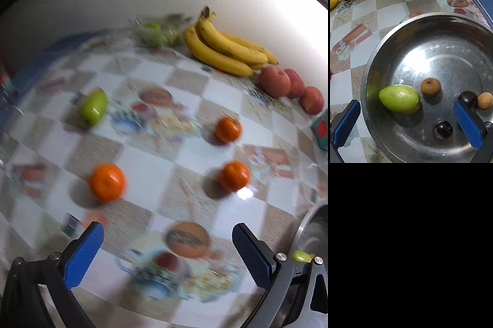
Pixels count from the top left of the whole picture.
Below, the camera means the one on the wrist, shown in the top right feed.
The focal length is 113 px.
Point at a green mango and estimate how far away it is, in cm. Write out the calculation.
Location: (399, 98)
Edge pixels: (398, 112), (400, 83)
Size in the image = √((400 − 398)² + (112 − 83)²) = 29 px
Actual size ≈ 3.5 cm
Distance = focal length × actual size / size in the image = 113 × 3.5 / 29 = 13.6 cm
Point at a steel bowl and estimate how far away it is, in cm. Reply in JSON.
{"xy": [444, 28], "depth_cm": 17.1}
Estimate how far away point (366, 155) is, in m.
0.140
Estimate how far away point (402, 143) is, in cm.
13.2
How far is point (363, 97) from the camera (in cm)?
13.9
